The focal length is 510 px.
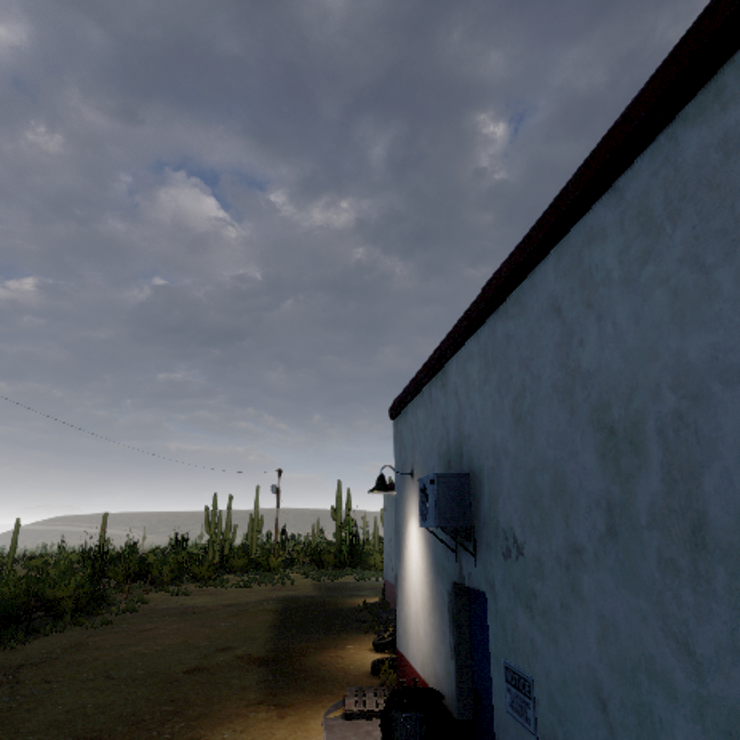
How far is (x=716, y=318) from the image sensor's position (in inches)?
87.2

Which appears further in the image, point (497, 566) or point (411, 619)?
point (411, 619)

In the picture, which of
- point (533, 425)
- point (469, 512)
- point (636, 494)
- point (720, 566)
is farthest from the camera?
point (469, 512)

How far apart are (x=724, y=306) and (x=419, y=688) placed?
594cm

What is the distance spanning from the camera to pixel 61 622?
17934 millimetres

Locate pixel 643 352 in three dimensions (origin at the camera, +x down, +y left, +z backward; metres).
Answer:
(-0.10, -1.49, -2.71)

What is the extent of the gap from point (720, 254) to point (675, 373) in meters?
0.59

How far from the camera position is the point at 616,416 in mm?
2924

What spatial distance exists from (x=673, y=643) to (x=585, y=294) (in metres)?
2.03

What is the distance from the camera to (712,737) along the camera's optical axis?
2153 mm

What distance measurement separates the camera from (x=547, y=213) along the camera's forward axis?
3712 millimetres

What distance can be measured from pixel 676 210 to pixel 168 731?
9.06 meters

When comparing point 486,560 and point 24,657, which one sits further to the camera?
point 24,657

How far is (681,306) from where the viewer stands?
2433mm

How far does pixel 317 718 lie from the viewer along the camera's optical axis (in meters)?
7.91

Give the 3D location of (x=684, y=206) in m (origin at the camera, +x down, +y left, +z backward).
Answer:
(-0.80, -1.55, -2.44)

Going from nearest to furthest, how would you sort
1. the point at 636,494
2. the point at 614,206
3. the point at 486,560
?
the point at 636,494 → the point at 614,206 → the point at 486,560

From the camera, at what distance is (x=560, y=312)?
3.63 metres

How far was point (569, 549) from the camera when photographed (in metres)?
3.38

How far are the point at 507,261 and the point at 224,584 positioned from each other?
97.3 ft

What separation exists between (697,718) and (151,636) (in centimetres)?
1546

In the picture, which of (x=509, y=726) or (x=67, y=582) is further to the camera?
(x=67, y=582)

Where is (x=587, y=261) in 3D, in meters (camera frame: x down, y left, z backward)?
(-0.72, -1.44, -3.30)
